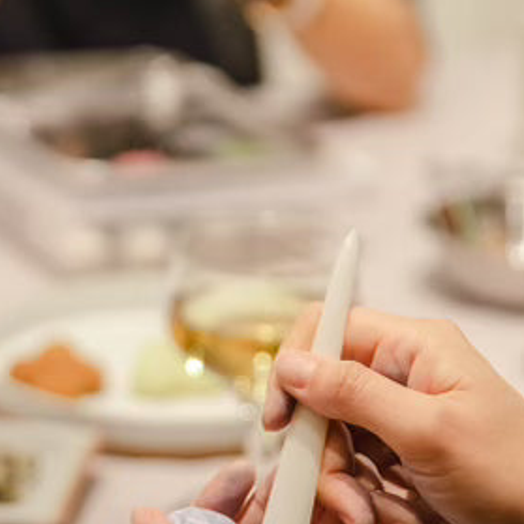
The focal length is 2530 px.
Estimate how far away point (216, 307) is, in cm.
125.2
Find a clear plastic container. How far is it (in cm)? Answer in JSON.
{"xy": [117, 153], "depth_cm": 168.2}
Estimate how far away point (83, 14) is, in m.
2.15
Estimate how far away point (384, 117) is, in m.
1.94
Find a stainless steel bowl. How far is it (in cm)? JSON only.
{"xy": [521, 239], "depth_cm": 158.5}
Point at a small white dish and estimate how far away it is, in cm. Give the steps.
Position in the image: (115, 354)
Opposite edges: (0, 318), (245, 434)
Apparent span = sqrt((245 - 0)^2 + (434 - 318)^2) = 271 px
Physical span ≈ 15.3 cm
Depth = focal length * physical span / apparent span = 2530 * 15.3 / 271 = 142.8 cm
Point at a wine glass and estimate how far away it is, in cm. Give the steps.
Position in the image: (248, 295)
Opposite edges: (256, 464), (267, 209)
Apparent span = sqrt((267 - 256)^2 + (464 - 209)^2) = 255 px
Physical span ≈ 12.7 cm
Depth = focal length * physical span / apparent span = 2530 * 12.7 / 255 = 126.0 cm
